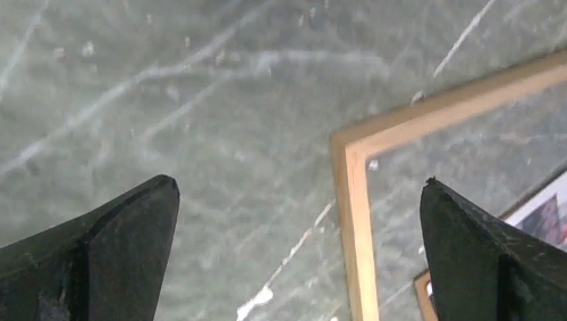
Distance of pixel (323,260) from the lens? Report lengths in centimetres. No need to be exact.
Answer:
It's about 38 centimetres away.
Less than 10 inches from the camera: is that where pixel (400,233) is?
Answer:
no
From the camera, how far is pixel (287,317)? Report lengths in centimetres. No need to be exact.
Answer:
Close to 39 centimetres.
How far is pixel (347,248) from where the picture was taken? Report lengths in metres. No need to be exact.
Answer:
About 0.37 metres.
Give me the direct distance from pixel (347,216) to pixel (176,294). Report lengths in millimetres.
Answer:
Around 126 millimetres, point to point.
